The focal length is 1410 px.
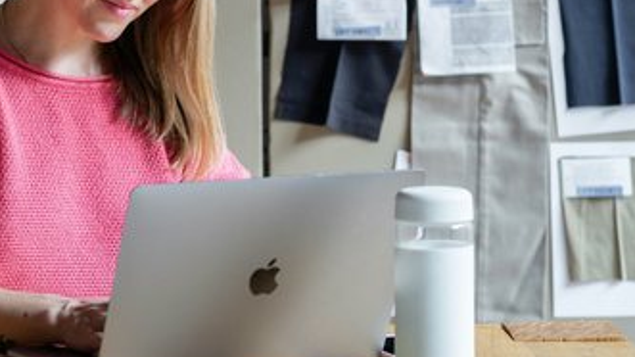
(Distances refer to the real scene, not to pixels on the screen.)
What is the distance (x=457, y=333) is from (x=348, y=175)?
6.9 inches

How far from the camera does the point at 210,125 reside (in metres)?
1.88

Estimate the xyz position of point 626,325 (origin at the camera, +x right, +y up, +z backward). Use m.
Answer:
(0.57, -0.27, -2.66)

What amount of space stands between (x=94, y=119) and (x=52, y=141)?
0.07m

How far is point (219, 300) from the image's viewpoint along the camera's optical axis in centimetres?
130

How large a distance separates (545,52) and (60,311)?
1.43 m

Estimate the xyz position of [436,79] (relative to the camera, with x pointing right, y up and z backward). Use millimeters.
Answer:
(218, 182, -2610)

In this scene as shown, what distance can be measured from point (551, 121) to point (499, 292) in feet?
1.08

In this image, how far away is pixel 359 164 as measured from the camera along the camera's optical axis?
2.61m

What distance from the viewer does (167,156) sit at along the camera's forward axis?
1845 mm

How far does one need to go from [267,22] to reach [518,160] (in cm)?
53

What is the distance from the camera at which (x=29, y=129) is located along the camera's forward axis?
5.75ft

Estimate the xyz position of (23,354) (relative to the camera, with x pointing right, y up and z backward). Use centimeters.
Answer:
(-30, -18, -143)

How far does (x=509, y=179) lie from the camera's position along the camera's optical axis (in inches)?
104

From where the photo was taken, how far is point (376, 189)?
1338 mm

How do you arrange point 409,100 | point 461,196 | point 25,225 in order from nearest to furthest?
point 461,196 → point 25,225 → point 409,100

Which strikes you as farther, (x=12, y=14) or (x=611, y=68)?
(x=611, y=68)

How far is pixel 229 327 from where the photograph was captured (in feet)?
4.35

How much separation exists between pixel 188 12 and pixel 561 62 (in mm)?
987

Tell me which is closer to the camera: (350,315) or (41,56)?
(350,315)

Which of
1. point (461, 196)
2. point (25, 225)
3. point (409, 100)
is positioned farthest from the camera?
point (409, 100)

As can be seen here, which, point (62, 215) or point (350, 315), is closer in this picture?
point (350, 315)

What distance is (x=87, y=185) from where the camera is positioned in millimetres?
1770
